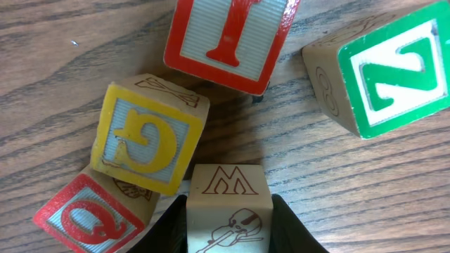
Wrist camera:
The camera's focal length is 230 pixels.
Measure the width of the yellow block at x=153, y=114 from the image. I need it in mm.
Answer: 29 millimeters.
